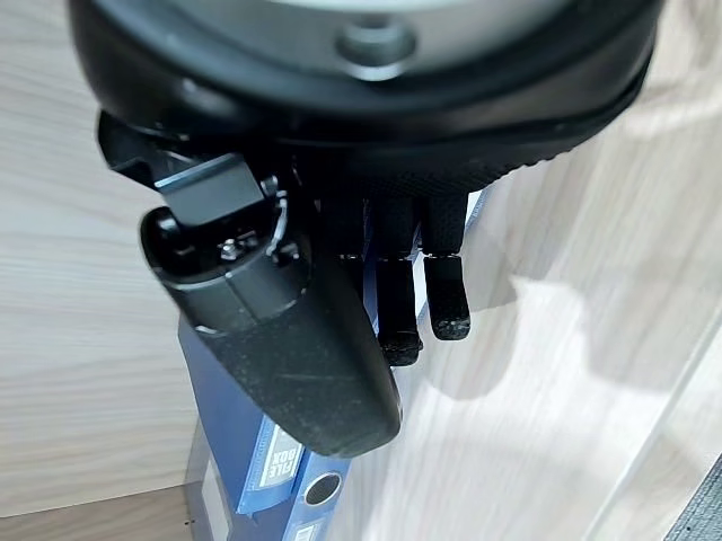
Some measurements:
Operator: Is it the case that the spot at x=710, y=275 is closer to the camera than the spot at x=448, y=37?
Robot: no
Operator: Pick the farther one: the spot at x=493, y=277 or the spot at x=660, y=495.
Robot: the spot at x=493, y=277
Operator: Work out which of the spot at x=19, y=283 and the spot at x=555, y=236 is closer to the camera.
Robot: the spot at x=555, y=236
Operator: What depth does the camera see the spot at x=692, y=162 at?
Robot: ~9.8 cm
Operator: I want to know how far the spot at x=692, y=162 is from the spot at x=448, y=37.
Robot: ~10.1 cm
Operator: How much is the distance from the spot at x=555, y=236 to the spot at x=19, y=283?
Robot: ~39.5 cm
